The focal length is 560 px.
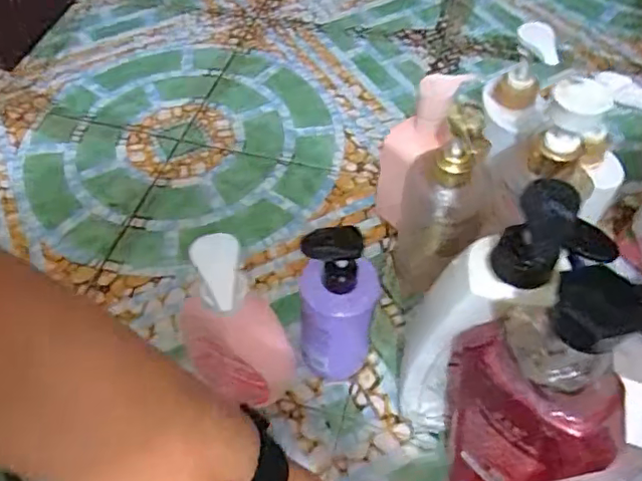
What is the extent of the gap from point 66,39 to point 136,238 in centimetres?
52.5

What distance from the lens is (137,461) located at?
0.728 feet

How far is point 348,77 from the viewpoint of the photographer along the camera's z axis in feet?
2.708

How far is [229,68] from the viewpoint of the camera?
86.4cm

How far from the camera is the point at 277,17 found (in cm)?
96.7

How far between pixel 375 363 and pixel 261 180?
0.899ft

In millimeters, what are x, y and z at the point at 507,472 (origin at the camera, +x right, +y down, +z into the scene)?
(119, 148, 367)

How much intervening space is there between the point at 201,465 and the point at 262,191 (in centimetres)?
47.5

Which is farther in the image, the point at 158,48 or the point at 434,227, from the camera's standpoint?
the point at 158,48

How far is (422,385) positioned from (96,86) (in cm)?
67.2

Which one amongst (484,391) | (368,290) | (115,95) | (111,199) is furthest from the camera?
(115,95)

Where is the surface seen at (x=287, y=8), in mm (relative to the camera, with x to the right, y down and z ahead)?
(-58, -403, 977)

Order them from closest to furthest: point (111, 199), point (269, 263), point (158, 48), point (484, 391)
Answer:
point (484, 391), point (269, 263), point (111, 199), point (158, 48)

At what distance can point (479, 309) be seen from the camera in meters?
0.340

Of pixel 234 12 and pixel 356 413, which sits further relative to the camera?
pixel 234 12

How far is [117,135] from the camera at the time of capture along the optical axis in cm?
75.7

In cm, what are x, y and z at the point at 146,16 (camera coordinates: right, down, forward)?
(-30.8, -39.4, 97.5)

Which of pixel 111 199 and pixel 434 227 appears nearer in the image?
pixel 434 227

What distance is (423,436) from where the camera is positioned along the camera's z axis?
0.494m

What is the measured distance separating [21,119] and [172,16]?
1.179 ft

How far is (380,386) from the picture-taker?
0.519m

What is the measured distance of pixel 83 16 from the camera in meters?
0.978

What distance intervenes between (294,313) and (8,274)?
0.360 metres
